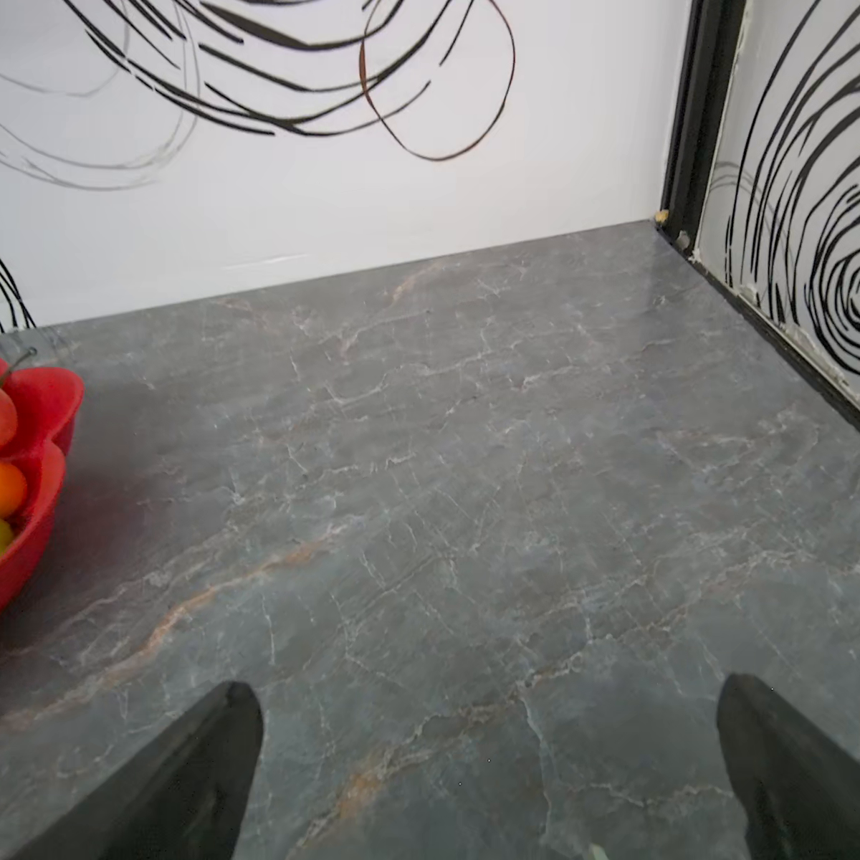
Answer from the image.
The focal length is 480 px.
the red fruit bowl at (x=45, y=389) L/R of the gripper - Left.
the red fruit bowl forward separation from fingertips along the approach axis - 18.5 cm.
